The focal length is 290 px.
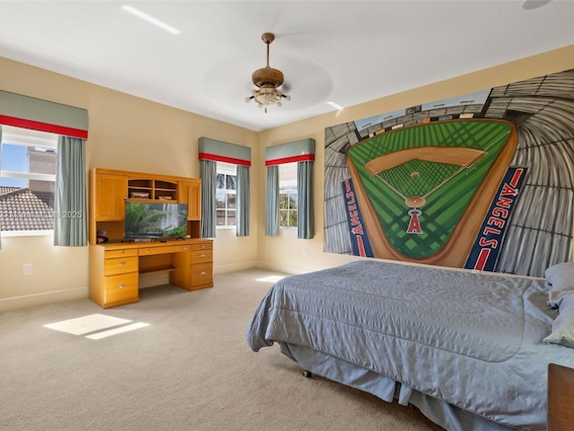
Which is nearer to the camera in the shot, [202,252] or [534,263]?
[534,263]

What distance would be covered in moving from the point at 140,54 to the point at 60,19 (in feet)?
2.36

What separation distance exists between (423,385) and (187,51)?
3467 mm

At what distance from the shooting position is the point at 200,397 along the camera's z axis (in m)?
1.81

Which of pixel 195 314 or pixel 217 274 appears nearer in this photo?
pixel 195 314

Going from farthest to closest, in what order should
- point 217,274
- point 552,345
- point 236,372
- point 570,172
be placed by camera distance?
point 217,274 > point 570,172 > point 236,372 > point 552,345

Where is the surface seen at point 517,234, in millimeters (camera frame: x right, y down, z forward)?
(2471, 202, 3233)

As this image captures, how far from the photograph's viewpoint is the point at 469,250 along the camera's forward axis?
11.5ft

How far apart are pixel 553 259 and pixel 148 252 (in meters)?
4.53

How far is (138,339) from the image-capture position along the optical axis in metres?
2.58

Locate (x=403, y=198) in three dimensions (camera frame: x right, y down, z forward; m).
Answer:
(1.57, -0.22, 4.00)

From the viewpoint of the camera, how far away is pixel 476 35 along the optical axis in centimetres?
283

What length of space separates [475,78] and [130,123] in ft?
14.8

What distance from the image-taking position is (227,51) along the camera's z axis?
3006 millimetres

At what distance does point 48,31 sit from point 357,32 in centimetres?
294

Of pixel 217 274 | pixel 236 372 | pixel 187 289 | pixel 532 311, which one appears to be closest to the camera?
pixel 532 311

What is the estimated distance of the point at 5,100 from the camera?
3.04 metres

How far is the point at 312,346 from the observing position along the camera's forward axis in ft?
6.42

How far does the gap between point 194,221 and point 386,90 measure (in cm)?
344

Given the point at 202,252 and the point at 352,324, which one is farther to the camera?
the point at 202,252

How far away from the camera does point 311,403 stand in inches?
70.5

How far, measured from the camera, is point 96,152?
149 inches

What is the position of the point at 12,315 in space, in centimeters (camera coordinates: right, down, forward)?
(-297, 108, 304)
